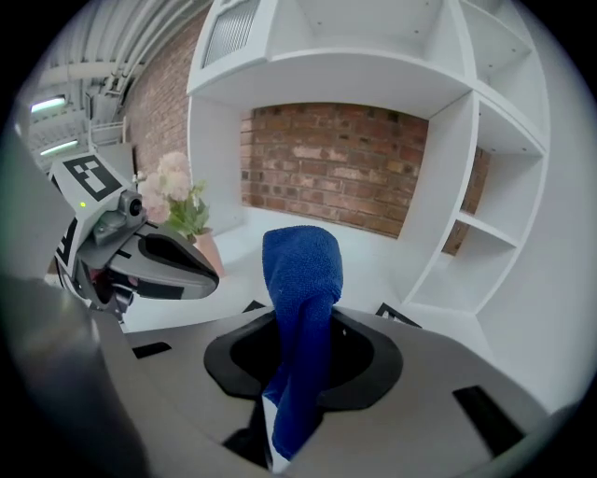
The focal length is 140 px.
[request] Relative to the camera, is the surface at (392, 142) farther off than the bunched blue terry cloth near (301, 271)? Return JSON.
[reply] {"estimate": true}
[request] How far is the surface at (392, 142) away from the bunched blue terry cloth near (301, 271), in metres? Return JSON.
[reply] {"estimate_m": 0.567}
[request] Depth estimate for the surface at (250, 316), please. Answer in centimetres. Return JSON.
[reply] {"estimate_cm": 8.0}
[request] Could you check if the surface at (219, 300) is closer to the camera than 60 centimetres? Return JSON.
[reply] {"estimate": true}
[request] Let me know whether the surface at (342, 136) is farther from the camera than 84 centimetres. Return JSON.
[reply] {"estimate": false}
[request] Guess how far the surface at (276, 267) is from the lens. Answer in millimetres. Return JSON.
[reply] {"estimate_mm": 99}
